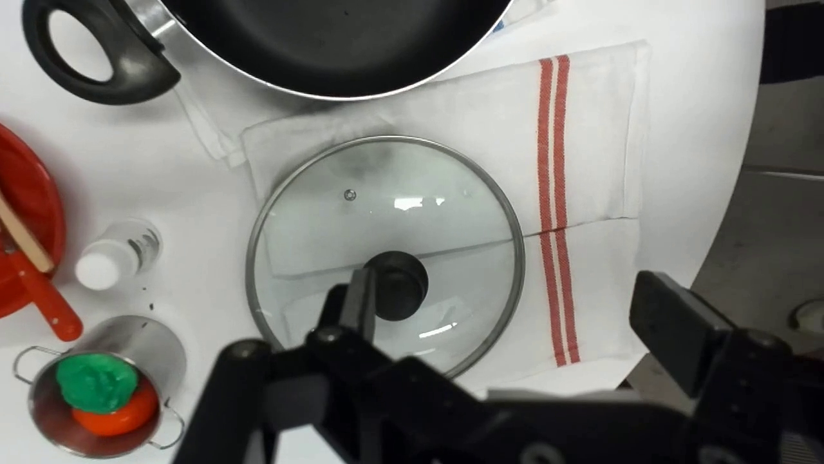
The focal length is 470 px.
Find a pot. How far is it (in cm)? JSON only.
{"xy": [130, 337], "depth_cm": 38.3}
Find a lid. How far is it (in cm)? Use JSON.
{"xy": [390, 194], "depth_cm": 41.3}
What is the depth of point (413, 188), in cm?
41.5
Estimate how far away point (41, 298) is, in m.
0.328
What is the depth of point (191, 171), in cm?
39.1
